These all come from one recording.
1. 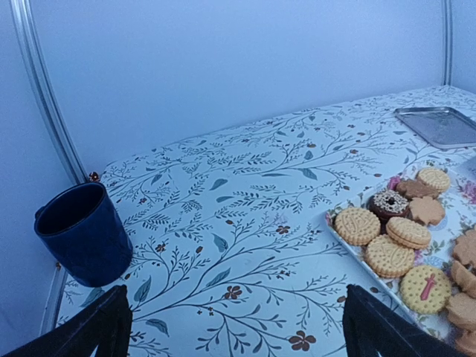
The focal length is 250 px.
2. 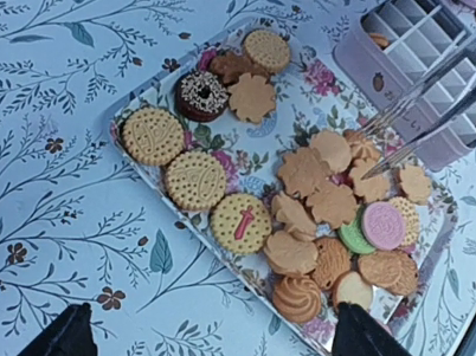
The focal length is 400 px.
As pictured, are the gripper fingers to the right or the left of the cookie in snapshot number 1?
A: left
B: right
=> A
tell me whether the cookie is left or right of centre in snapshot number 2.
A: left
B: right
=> A
